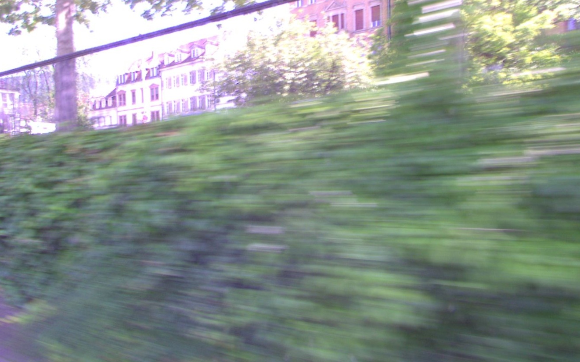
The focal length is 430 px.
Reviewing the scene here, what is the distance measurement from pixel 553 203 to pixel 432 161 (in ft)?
1.83

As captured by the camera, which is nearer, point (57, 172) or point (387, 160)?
point (387, 160)

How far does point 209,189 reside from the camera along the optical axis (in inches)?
112

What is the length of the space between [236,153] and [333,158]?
82 centimetres

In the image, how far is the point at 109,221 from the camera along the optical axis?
3.39 metres

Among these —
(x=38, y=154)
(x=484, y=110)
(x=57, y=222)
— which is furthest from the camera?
(x=38, y=154)

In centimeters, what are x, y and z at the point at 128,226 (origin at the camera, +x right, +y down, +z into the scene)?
(-131, 36, 352)

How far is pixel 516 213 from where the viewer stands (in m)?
2.01

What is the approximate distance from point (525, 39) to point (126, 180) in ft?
9.38

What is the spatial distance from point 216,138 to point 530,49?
2.06 m

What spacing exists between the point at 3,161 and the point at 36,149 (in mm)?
317

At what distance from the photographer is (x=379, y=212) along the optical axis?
2.07 metres

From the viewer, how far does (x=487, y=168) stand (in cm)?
213

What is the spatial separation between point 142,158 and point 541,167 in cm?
273

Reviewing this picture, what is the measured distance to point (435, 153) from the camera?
2.19m

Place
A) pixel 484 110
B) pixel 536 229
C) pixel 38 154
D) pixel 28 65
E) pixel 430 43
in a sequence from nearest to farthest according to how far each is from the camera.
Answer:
pixel 536 229, pixel 484 110, pixel 430 43, pixel 38 154, pixel 28 65

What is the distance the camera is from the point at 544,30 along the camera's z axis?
2564 millimetres

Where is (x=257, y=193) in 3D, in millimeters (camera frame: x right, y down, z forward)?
(-201, 72, 2647)

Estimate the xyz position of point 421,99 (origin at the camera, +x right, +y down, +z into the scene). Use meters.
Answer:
(0.76, -0.46, 2.49)

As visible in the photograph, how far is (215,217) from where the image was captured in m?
2.75

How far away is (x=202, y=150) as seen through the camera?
2.97 metres

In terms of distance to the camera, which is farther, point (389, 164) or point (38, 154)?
point (38, 154)

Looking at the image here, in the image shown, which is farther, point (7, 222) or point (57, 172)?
point (7, 222)
